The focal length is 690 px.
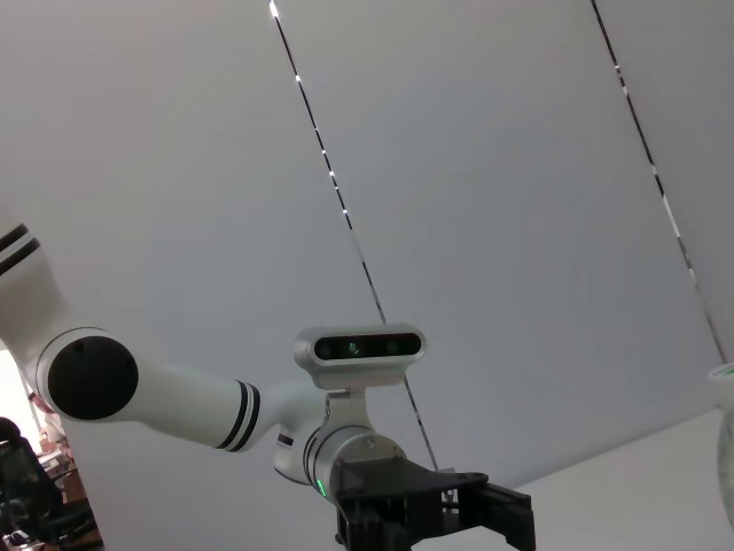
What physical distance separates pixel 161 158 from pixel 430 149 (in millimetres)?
337

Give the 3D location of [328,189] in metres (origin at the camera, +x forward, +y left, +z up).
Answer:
(0.880, 0.059, 0.111)

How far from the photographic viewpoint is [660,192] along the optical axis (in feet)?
2.995

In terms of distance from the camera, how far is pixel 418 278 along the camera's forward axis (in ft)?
2.924

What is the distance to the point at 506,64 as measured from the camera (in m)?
0.897

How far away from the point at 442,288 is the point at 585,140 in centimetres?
26.8

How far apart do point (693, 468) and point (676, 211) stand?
0.329 metres

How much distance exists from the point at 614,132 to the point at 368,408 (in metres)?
0.477

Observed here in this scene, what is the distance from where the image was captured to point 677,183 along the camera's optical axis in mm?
878

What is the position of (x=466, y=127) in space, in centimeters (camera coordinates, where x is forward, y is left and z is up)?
(89.4, -11.7, 19.2)

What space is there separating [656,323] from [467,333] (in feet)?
0.816

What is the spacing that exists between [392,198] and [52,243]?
420mm

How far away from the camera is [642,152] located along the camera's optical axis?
35.86 inches

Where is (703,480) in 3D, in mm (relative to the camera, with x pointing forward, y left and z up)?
(712, -333, -206)

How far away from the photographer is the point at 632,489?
0.752 metres

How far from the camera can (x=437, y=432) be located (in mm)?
892

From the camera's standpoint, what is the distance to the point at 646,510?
0.689 metres

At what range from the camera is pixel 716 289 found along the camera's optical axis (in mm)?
878
